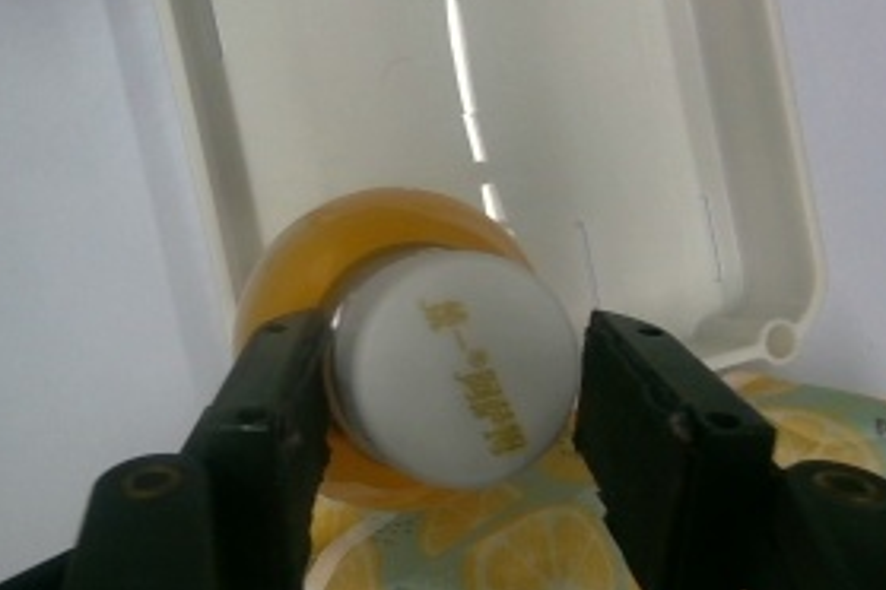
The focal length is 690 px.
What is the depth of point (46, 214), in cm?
23.1
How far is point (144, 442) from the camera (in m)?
0.238
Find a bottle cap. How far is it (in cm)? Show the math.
Location: (455, 344)
Opposite edges: (455, 252), (455, 486)
Size in pixels = 486 - 252 = 234 px
Actual size ~ 3.3 cm
Distance = focal length * actual size / size in pixels = 690 * 3.3 / 234 = 9.7 cm
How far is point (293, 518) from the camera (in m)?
0.079
